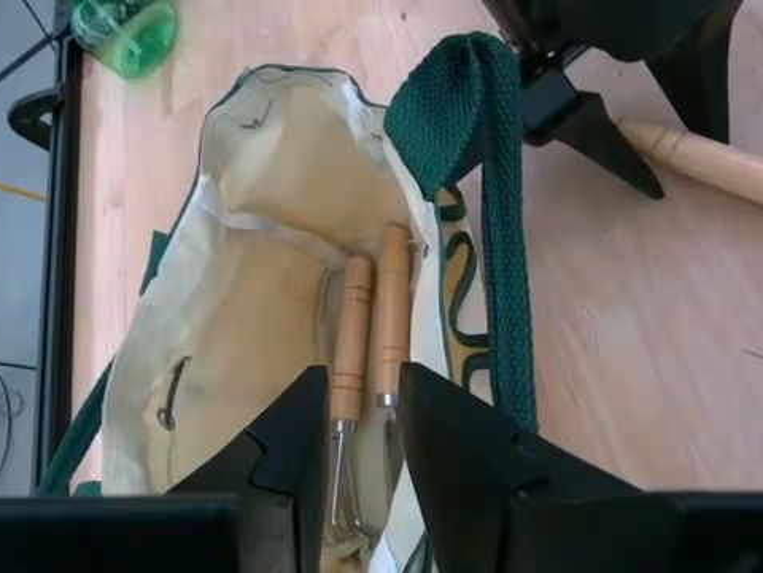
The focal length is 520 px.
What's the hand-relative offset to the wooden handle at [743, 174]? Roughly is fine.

right 17 centimetres, up 3 centimetres and forward 12 centimetres

